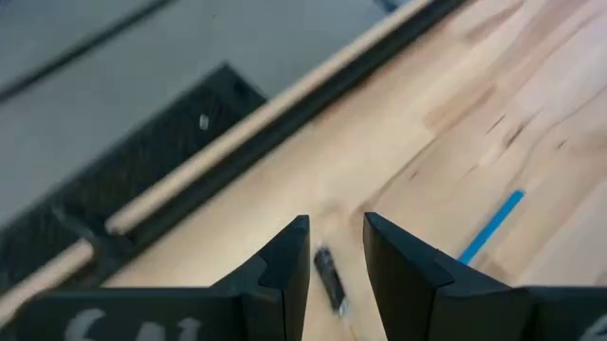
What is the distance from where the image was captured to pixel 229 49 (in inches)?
57.23

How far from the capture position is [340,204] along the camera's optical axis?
0.281 m

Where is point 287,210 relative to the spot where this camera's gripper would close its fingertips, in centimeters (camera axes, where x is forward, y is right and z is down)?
(17.0, -2.7, 1.4)

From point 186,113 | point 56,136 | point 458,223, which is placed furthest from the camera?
point 56,136

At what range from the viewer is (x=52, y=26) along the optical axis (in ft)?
5.077

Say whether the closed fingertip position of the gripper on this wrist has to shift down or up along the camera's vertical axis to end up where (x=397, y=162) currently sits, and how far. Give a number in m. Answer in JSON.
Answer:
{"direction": "up", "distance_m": 0.030}

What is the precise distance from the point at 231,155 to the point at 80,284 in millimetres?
162

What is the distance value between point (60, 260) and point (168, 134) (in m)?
0.405

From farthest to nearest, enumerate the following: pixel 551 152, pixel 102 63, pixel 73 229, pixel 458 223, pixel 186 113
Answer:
pixel 102 63, pixel 186 113, pixel 551 152, pixel 458 223, pixel 73 229

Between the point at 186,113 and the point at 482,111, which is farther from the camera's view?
the point at 186,113

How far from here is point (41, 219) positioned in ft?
1.859

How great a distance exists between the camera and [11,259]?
0.542 m

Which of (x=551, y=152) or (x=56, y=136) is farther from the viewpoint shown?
(x=56, y=136)

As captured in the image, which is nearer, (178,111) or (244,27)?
(178,111)

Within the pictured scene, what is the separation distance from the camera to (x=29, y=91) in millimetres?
1398

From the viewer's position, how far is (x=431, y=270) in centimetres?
6.5

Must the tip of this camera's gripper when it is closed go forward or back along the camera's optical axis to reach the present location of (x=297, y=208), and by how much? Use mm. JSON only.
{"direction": "forward", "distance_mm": 171}

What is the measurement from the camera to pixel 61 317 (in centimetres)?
3.6

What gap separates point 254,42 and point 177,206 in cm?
137.2

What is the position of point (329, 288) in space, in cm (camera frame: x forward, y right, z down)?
(25.1, 1.9, 9.3)

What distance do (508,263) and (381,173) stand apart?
13.1 centimetres

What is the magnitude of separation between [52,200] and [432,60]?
0.691 m

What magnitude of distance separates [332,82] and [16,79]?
1.810 meters

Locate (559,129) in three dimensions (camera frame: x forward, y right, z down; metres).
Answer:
(0.304, 0.252, -0.045)

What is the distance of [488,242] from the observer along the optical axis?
0.266 m

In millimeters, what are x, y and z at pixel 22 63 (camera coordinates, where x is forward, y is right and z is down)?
(1460, -1363, -530)

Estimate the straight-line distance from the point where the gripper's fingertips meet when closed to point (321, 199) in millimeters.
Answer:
174
